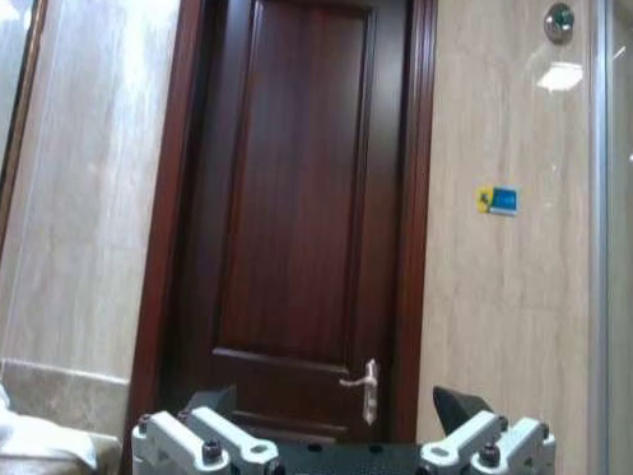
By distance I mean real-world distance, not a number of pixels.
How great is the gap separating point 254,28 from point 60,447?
1.07m

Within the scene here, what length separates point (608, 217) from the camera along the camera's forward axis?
1191 millimetres

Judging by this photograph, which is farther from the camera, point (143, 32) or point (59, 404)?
point (143, 32)

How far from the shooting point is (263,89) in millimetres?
1373

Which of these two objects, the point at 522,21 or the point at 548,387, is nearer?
the point at 548,387

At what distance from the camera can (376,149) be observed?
1344 millimetres

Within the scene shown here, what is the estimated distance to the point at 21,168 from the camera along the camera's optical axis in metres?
1.22

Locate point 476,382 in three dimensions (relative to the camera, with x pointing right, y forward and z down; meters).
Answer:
(0.446, 1.146, 0.304)

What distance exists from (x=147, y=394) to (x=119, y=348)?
0.435ft

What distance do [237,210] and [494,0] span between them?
948 millimetres

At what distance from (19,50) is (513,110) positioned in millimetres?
1438

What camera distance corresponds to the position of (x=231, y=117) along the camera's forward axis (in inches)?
53.40

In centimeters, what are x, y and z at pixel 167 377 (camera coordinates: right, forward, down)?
(-43.7, 119.9, 30.7)

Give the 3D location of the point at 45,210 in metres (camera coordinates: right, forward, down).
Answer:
(-0.800, 1.217, -0.059)

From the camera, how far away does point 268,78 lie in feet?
4.53

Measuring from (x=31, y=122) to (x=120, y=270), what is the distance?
1.438 feet

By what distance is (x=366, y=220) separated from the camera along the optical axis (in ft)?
4.30

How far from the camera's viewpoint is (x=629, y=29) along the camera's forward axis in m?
1.21

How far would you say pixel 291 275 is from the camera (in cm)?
128.6

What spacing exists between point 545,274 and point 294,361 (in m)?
0.76
